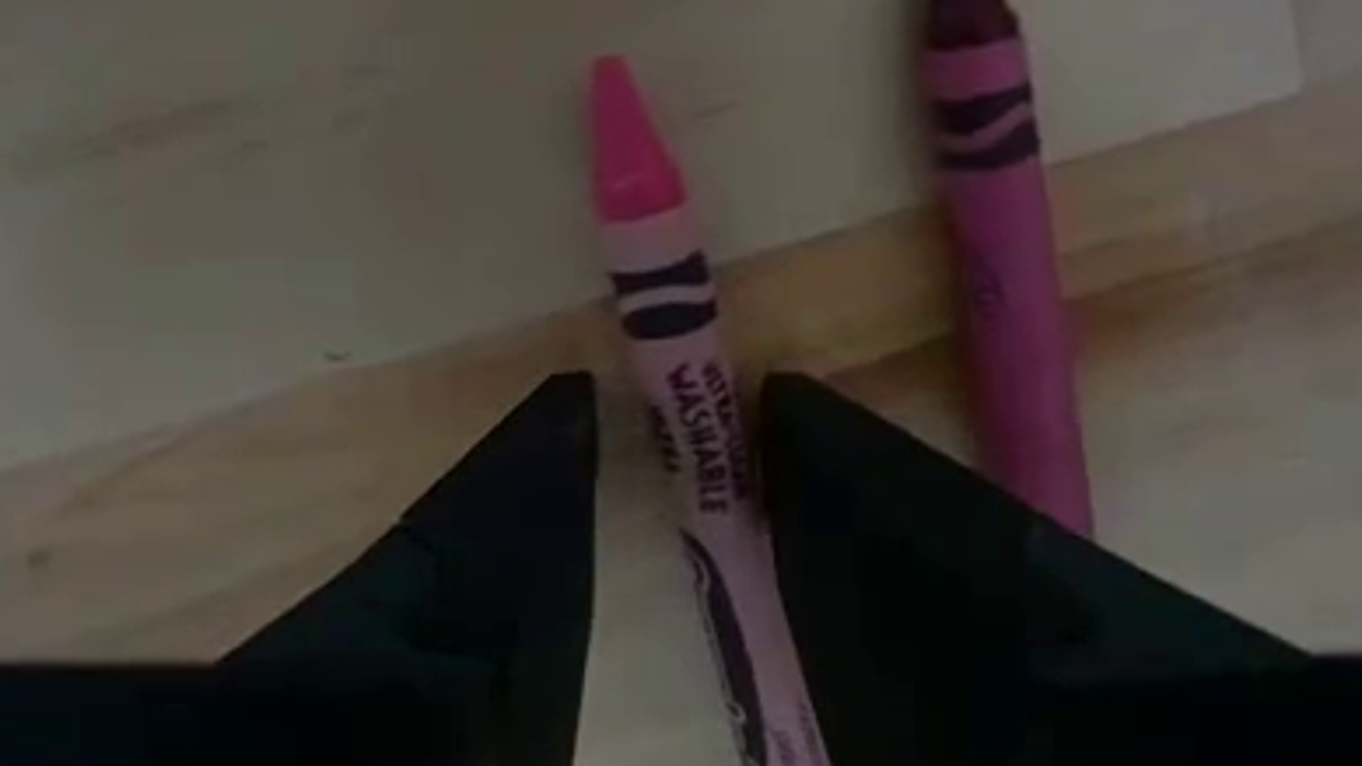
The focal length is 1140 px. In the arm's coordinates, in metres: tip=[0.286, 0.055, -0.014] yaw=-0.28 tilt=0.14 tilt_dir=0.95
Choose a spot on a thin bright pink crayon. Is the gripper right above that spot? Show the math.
Thin bright pink crayon: at (670, 389)
Where the gripper would land: (690, 420)
Error right in the picture ≈ -0.003 m
Error up in the picture ≈ 0.005 m
Picture right, in the arm's axes = (cos(yaw), sin(yaw)) = (cos(-0.28), sin(-0.28)) = (0.961, -0.276)
Picture up, in the arm's axes = (-sin(yaw), cos(yaw)) = (0.276, 0.961)
Move = error right * picture right + error up * picture up = -0.003 * (0.961, -0.276) + 0.005 * (0.276, 0.961) = (-0.002, 0.006) m
New position = tip + move = (0.286, 0.055) + (-0.002, 0.006) = (0.284, 0.061) m
Length of the move = sqrt((-0.002)^2 + 0.006^2) = 0.006 m
Lined up (within 0.02 m)? 0.006 < 0.02, so yes
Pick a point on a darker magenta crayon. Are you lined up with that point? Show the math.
Darker magenta crayon: at (999, 229)
Where the gripper would land: (690, 420)
Error right in the picture ≈ 0.025 m
Error up in the picture ≈ 0.021 m
Picture right, in the arm's axes = (cos(yaw), sin(yaw)) = (cos(-0.28), sin(-0.28)) = (0.961, -0.276)
Picture up, in the arm's axes = (-sin(yaw), cos(yaw)) = (0.276, 0.961)
Move = error right * picture right + error up * picture up = 0.025 * (0.961, -0.276) + 0.021 * (0.276, 0.961) = (0.030, 0.013) m
New position = tip + move = (0.286, 0.055) + (0.030, 0.013) = (0.316, 0.068) m
Length of the move = sqrt(0.030^2 + 0.013^2) = 0.033 m
Lined up (within 0.02 m)? 0.033 >= 0.02, so no
